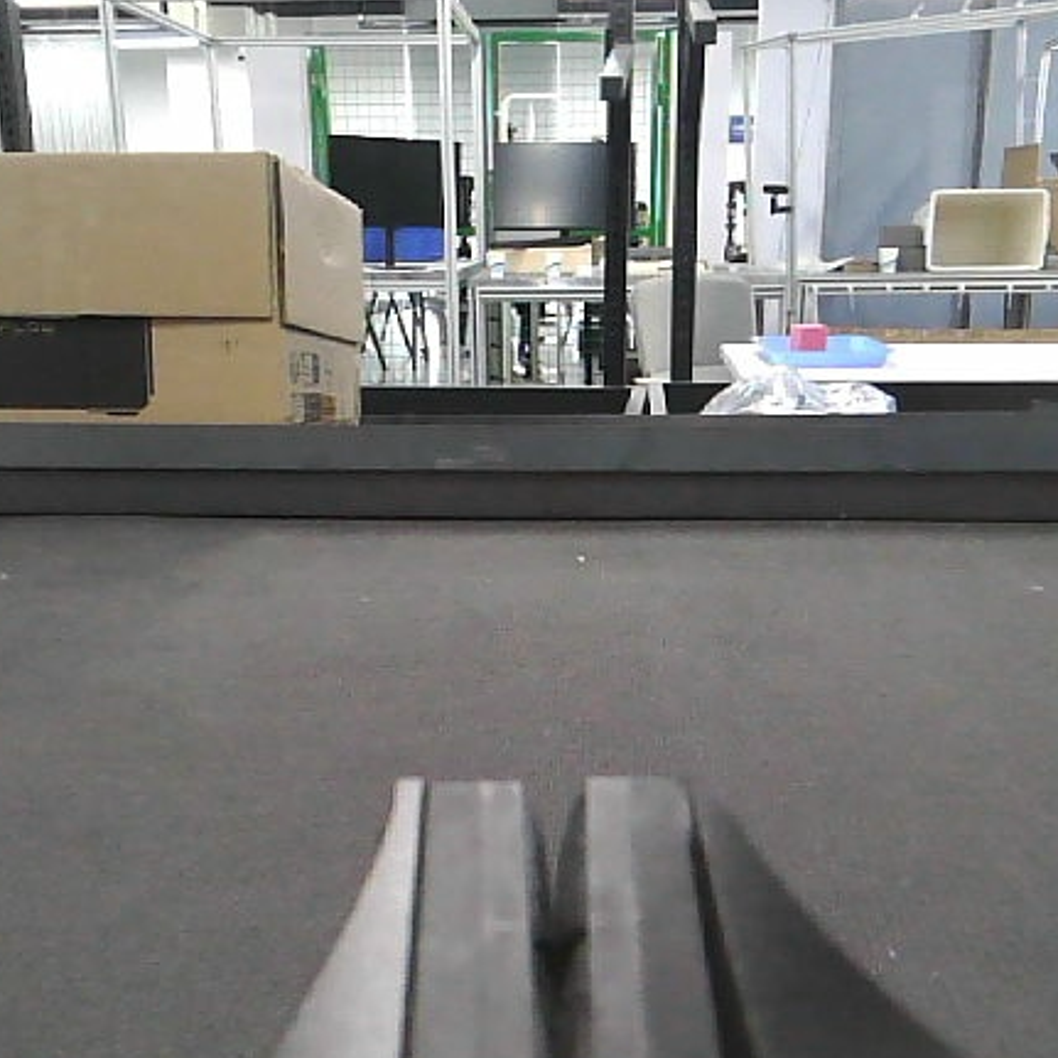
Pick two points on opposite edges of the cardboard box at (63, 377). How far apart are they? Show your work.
Physical size ≈ 8.1 cm
Edge pixels: (63, 420), (64, 319)
Size in pixels = sqrt((64 - 63)^2 + (420 - 319)^2) = 101 px
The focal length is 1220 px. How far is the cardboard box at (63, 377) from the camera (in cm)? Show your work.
Depth = focal length * physical size / size in pixels = 1220 * 8.1 / 101 = 97.8 cm
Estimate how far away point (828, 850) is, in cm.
46.9
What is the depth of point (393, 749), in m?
0.57
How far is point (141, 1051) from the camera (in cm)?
36.7
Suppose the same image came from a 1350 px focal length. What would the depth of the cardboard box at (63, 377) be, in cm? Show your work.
Depth = focal length * physical size / size in pixels = 1350 * 8.1 / 101 = 108.3 cm
